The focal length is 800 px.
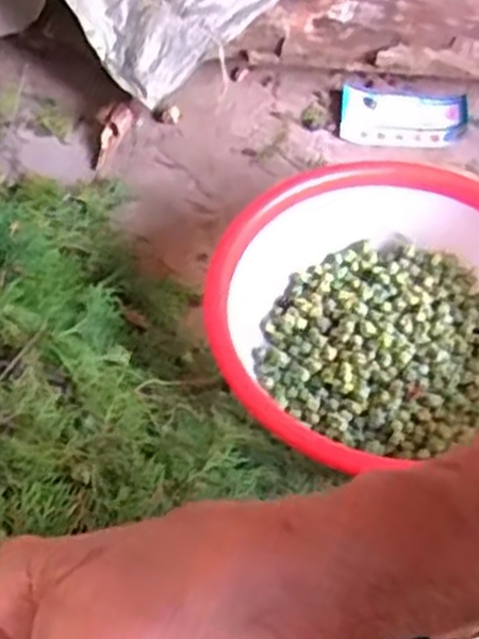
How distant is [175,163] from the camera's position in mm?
1013

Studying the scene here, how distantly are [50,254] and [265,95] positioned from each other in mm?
380

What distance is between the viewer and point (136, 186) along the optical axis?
0.99 meters

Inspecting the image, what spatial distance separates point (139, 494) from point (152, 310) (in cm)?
33.9

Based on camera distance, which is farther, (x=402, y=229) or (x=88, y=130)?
(x=88, y=130)

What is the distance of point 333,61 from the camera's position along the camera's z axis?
1018mm

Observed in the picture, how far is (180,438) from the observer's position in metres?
0.65

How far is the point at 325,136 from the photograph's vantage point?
3.381 ft

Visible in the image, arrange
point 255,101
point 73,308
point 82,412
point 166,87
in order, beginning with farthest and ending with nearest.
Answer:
point 255,101 → point 166,87 → point 73,308 → point 82,412

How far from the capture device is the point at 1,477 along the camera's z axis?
549 millimetres

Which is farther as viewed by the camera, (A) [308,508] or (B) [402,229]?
(B) [402,229]

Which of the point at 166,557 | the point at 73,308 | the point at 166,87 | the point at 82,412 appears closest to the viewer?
the point at 166,557

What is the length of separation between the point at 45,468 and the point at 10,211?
1.329ft

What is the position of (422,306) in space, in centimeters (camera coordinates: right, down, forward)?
(19.4, -1.4, 85.1)

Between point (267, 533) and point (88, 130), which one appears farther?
point (88, 130)

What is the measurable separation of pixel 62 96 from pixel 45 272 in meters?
0.31

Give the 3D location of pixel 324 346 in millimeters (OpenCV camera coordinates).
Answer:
(88, 29, 833)

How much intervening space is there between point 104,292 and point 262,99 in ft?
1.30

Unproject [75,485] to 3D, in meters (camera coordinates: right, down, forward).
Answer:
(-0.115, 0.116, 0.562)

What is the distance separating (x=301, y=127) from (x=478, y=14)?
0.25 meters

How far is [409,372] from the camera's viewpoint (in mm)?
798

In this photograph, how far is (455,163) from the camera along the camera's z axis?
1007mm

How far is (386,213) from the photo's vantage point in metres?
0.88
